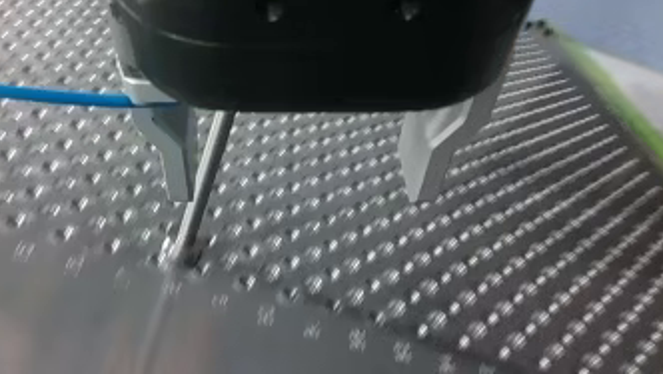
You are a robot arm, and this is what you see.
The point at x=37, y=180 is zero millimetres above the table.
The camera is one hundred eighty-four millimetres above the table.
